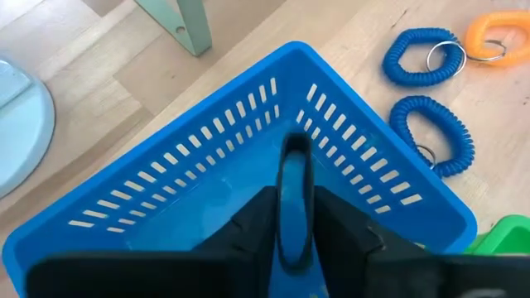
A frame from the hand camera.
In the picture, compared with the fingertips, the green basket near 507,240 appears lower.
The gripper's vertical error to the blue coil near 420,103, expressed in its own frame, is 1.0 in up.
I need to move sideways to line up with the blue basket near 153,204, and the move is 2.9 in left.
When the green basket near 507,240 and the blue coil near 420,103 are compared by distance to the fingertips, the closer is the green basket.
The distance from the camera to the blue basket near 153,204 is 5.8 in.
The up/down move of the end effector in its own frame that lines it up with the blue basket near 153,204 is 0.9 in down.
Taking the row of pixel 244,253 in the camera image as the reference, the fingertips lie above it.
